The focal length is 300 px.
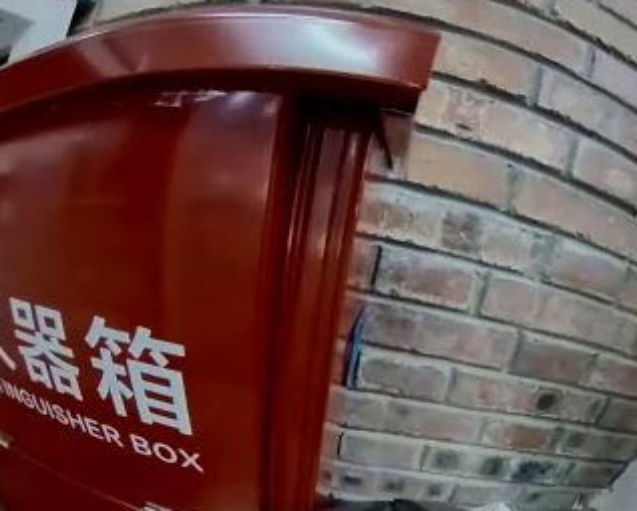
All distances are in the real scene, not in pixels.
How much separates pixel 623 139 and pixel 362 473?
54.5 centimetres

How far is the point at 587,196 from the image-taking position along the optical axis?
26.5 centimetres

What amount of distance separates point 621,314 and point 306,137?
41.6 cm

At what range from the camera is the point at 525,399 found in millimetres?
290

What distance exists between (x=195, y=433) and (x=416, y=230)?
10.53 inches

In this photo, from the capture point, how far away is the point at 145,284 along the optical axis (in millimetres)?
99

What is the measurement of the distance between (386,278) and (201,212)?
0.251 m

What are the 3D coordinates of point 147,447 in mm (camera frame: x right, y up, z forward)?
(-81, -78, 115)

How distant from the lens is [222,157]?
0.289 feet

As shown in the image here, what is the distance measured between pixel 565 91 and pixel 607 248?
18.4 cm

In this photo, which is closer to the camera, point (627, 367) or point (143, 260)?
point (143, 260)

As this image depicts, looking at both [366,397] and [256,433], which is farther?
[366,397]

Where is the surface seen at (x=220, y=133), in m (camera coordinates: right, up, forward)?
(-0.027, 0.034, 0.087)

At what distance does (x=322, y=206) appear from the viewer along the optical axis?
3.65 inches

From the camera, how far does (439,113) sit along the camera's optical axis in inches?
11.59

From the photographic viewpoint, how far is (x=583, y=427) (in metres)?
0.271

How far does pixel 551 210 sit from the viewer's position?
0.275m

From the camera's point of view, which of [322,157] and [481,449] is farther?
[481,449]

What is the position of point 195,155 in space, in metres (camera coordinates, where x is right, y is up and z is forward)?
(-0.034, 0.029, 0.089)

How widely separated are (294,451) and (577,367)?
0.376 metres

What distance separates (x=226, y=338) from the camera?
0.316ft
